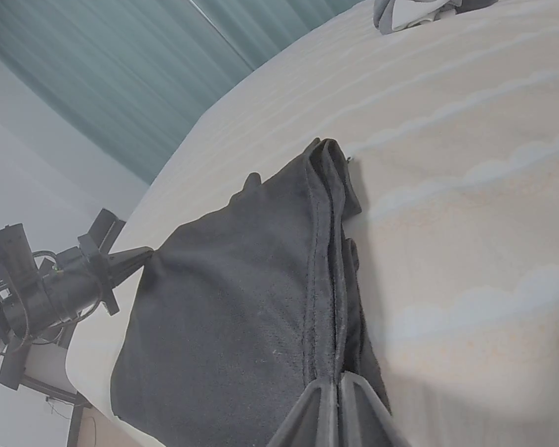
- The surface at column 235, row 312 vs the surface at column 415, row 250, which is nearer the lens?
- The surface at column 415, row 250
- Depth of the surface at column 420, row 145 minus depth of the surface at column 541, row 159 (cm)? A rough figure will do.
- Around 7cm
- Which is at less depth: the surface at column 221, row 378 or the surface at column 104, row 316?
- The surface at column 221, row 378
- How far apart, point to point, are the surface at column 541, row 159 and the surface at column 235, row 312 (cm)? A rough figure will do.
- Around 21cm
